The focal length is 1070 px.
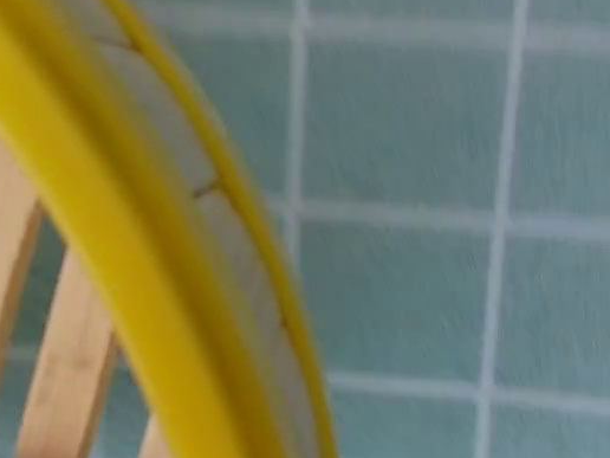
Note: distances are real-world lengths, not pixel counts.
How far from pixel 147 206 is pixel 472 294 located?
0.18 metres

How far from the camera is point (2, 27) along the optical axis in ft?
0.23

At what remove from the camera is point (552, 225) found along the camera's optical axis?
243mm

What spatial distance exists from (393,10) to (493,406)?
3.67 inches

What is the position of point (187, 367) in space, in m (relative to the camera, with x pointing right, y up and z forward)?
(-0.008, -0.009, 0.072)

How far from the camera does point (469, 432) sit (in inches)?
9.92

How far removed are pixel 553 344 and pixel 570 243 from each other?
0.078 feet

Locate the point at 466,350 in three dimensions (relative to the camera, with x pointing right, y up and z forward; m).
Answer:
(0.037, -0.028, 0.249)

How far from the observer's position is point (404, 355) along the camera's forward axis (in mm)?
250

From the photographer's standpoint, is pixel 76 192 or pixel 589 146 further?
pixel 589 146

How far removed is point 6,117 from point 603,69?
7.38 inches

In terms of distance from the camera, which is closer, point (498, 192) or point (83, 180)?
point (83, 180)

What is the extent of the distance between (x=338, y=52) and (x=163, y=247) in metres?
0.17

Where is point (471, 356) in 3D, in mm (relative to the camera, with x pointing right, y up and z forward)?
(39, -30, 250)

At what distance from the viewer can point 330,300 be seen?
24.8 cm

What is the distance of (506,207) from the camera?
0.796 ft

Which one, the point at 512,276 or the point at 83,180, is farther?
the point at 512,276

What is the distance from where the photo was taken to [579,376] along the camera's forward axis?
0.25 meters

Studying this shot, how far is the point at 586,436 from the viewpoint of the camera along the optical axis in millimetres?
251

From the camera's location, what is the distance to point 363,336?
0.25 meters
